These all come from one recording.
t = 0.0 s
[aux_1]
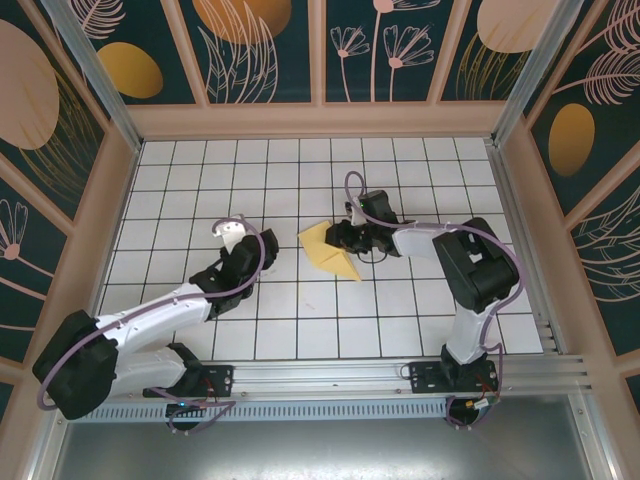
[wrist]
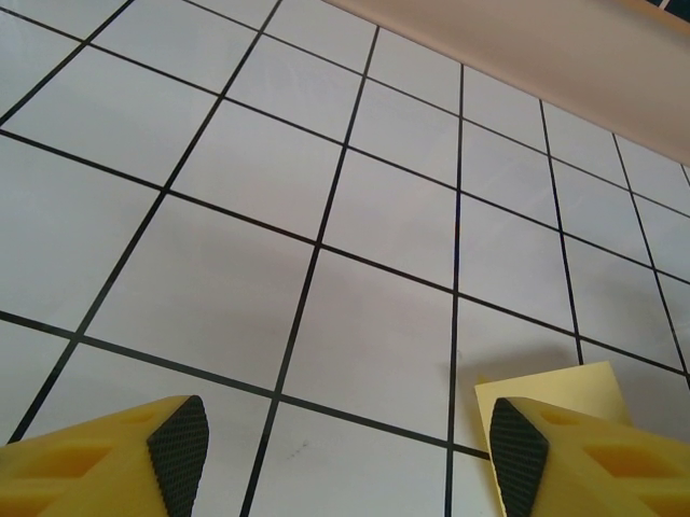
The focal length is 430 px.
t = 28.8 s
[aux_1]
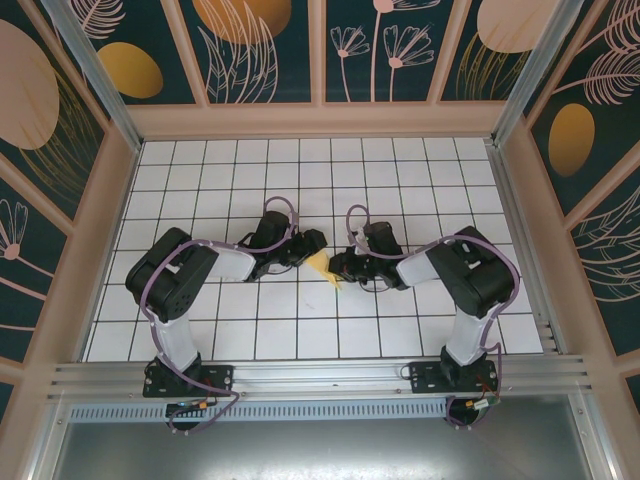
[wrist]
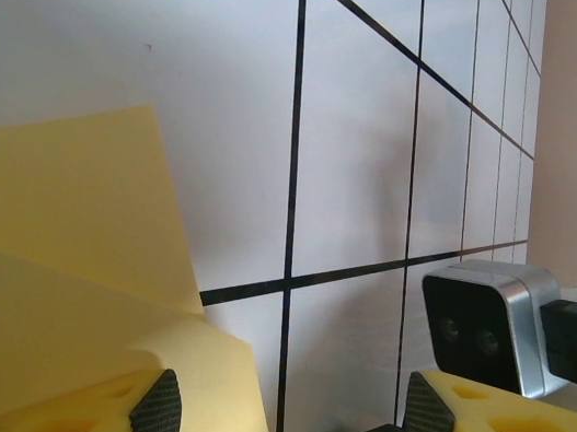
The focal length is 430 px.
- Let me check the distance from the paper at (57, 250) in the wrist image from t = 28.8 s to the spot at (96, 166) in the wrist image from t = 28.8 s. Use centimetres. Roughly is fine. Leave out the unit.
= 2
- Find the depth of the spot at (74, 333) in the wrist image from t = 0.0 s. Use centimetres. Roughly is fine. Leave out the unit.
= 20
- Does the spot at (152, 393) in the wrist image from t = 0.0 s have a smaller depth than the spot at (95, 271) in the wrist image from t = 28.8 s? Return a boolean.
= false
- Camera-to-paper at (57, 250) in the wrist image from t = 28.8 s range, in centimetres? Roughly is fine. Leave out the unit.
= 8
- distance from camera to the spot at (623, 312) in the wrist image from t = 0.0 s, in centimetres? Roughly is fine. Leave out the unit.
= 34
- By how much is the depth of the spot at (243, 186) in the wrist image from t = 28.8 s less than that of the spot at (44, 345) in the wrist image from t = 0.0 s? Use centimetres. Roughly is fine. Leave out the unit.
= 7
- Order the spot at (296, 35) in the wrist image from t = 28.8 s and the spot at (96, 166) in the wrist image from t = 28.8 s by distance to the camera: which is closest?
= spot at (96, 166) in the wrist image from t = 28.8 s
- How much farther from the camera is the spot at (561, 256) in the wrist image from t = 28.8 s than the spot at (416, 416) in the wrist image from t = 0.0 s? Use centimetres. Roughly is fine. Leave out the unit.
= 33
